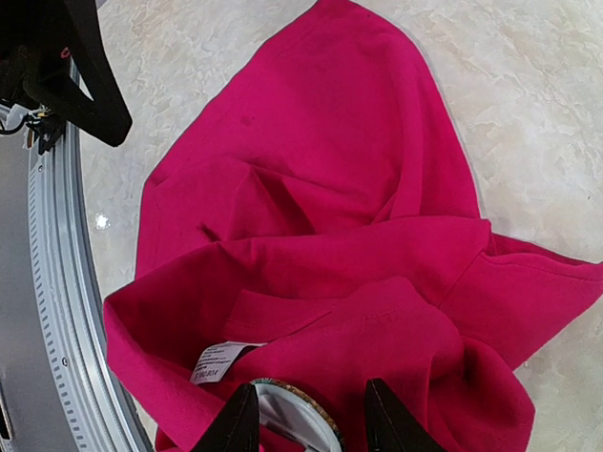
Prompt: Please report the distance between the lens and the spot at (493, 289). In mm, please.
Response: Somewhere near 141 millimeters.

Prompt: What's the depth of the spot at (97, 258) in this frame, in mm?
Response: Close to 282 millimeters.

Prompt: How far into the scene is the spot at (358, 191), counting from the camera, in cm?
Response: The camera is 19.5 centimeters from the spot at (358, 191).

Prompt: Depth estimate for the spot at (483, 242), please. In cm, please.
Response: The spot at (483, 242) sits about 14.3 centimeters away.

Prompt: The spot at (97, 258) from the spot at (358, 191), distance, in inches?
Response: Just about 10.3 inches.

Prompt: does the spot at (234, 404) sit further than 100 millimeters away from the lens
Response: No

